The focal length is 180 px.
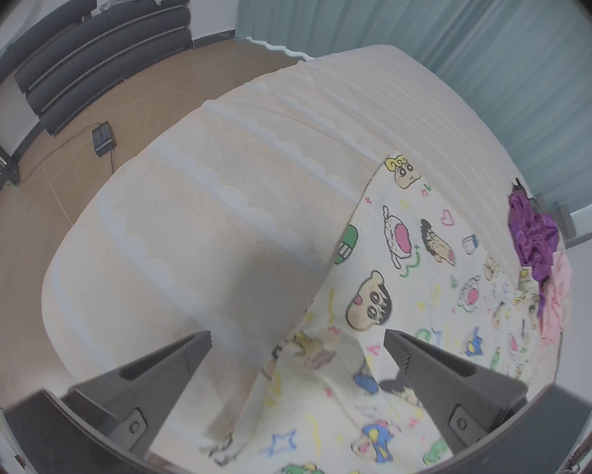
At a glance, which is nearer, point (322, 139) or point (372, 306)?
point (372, 306)

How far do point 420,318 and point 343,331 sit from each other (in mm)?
82

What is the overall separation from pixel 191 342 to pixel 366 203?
16.8 cm

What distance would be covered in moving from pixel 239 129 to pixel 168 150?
73mm

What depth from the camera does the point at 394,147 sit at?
8.68 inches

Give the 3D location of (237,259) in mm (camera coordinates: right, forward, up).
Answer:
(-41, 125, -15)

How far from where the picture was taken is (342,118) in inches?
8.49

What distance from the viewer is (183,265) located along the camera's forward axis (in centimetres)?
11.3

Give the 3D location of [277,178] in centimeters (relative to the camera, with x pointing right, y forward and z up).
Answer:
(-1.6, 15.7, 5.1)

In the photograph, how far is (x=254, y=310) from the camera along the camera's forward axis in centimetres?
11.5

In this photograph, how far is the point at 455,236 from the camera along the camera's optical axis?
0.186m

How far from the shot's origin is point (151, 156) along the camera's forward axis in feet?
0.449

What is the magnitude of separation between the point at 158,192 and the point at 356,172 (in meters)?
0.186

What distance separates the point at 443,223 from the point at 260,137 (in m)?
0.233

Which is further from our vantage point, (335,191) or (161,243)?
(335,191)

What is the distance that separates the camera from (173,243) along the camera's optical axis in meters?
0.116

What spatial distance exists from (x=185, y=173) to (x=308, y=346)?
0.163 metres

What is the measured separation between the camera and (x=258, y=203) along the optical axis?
0.144 meters

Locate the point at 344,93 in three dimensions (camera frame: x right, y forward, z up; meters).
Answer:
(0.077, 0.246, 0.230)

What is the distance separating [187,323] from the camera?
10.1 centimetres

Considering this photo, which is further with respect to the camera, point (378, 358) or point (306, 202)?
point (306, 202)

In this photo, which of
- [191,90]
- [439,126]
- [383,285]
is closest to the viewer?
[383,285]

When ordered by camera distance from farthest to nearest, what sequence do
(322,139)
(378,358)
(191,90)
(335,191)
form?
(191,90), (322,139), (335,191), (378,358)
